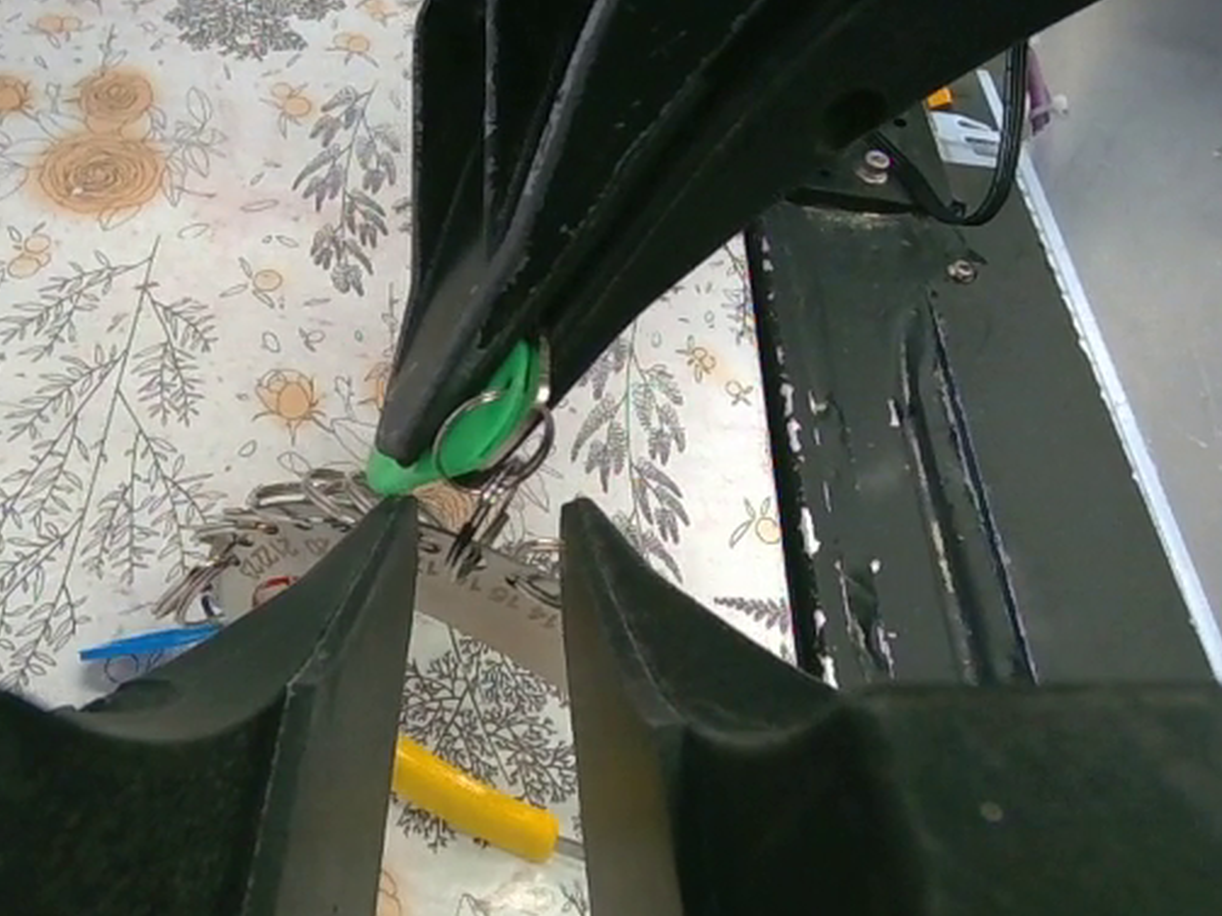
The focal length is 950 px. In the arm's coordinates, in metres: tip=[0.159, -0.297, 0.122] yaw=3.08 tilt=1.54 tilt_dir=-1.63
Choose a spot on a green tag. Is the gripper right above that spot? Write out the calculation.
Green tag: pixel (472, 436)
Spot straight below the gripper: (482, 511)
Offset right in the image ~ -0.004 m
Offset up in the image ~ 0.002 m
Image right, in the arm's axes = (cos(yaw), sin(yaw)) = (cos(3.08), sin(3.08)) = (-0.998, 0.062)
Image up, in the arm's axes = (-sin(yaw), cos(yaw)) = (-0.062, -0.998)
Move = offset right * image right + offset up * image up = -0.004 * (-0.998, 0.062) + 0.002 * (-0.062, -0.998) = (0.004, -0.002) m
Target = tip + move = (0.159, -0.297) + (0.004, -0.002) = (0.163, -0.299) m
Length of the move = sqrt(0.004**2 + (-0.002)**2) = 0.004 m
Lined up (within 0.02 m)? 0.004 < 0.02, so yes
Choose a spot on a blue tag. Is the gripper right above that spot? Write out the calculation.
Blue tag: pixel (151, 645)
Spot straight below the gripper: (482, 511)
Offset right in the image ~ -0.071 m
Offset up in the image ~ 0.018 m, after correcting for the viewing angle (in raw pixels, the point is below the landing spot)
Image right, in the arm's axes = (cos(yaw), sin(yaw)) = (cos(3.08), sin(3.08)) = (-0.998, 0.062)
Image up, in the arm's axes = (-sin(yaw), cos(yaw)) = (-0.062, -0.998)
Move = offset right * image right + offset up * image up = -0.071 * (-0.998, 0.062) + 0.018 * (-0.062, -0.998) = (0.070, -0.022) m
Target = tip + move = (0.159, -0.297) + (0.070, -0.022) = (0.229, -0.319) m
Length of the move = sqrt(0.070**2 + (-0.022)**2) = 0.073 m
Lined up (within 0.02 m)? 0.073 >= 0.02, so no
